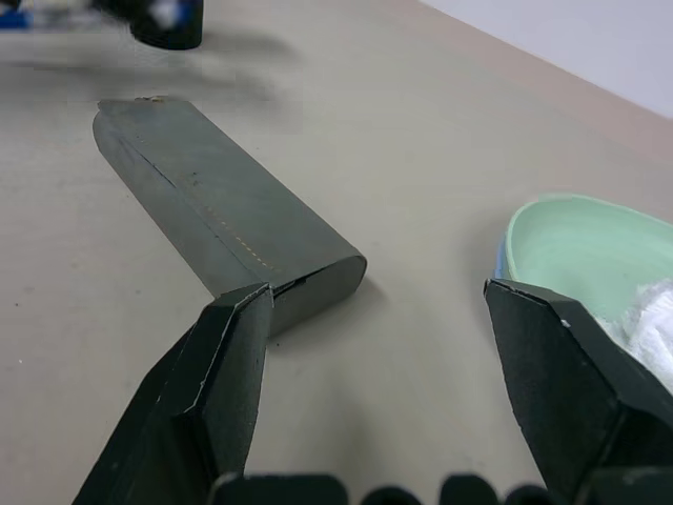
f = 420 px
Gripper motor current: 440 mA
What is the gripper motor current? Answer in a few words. It is 440 mA
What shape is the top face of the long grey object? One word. Rectangular
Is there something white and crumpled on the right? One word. Yes
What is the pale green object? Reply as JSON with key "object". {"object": "bowl"}
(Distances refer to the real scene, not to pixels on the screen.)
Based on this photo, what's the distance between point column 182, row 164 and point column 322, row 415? 12.1 centimeters
